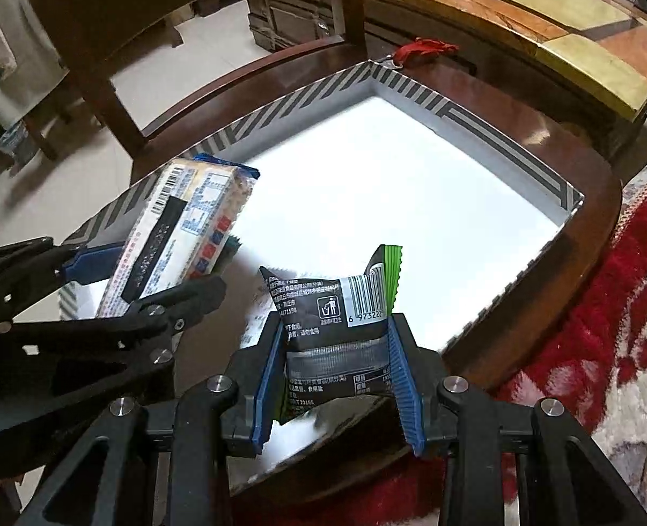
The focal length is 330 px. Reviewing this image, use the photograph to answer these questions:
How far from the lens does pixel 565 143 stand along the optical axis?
228 mm

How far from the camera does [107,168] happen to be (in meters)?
1.00

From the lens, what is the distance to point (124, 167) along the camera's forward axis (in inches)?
38.78

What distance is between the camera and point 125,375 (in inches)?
3.13

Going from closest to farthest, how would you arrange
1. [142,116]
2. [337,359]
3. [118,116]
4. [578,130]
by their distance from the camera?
[337,359], [118,116], [578,130], [142,116]

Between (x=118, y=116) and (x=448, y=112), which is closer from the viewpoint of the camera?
(x=448, y=112)

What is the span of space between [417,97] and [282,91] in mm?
159

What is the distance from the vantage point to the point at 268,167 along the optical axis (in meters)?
0.26

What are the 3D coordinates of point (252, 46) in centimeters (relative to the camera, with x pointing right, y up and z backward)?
(-34.5, 101.3, -129.8)

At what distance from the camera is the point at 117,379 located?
7.7 cm

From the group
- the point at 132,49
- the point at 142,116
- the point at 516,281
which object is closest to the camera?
the point at 516,281

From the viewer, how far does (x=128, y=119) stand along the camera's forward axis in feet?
0.94

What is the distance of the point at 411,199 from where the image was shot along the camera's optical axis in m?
0.22

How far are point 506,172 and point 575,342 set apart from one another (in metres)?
0.13

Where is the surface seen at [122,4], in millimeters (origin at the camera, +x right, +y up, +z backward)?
(-203, 248, -203)

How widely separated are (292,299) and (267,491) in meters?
0.12

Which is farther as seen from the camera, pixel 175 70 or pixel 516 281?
pixel 175 70

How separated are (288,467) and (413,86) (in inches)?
11.30

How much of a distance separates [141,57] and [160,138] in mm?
1922

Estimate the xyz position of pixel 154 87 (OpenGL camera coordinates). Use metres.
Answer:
(-0.827, 0.827, -1.278)

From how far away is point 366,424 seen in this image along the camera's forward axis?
0.16 metres

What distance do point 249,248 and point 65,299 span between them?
0.491 feet

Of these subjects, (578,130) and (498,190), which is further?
(578,130)
